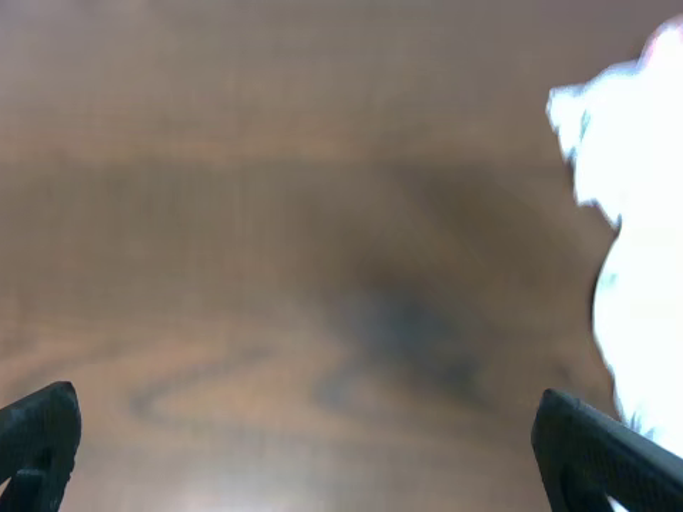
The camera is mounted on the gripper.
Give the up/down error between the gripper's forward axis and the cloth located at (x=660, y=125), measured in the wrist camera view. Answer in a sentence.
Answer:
In the gripper's own frame, the cloth located at (x=660, y=125)'s up/down displacement from the approach line is 14 mm up.
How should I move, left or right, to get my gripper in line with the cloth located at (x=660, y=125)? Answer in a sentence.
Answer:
The cloth located at (x=660, y=125) is positioned to the gripper's right.
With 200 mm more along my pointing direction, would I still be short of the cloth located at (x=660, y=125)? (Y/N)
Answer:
Y
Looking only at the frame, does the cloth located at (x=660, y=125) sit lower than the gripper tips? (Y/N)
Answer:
N.
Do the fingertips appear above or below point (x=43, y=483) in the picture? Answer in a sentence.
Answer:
In the picture, the fingertips are above point (x=43, y=483).
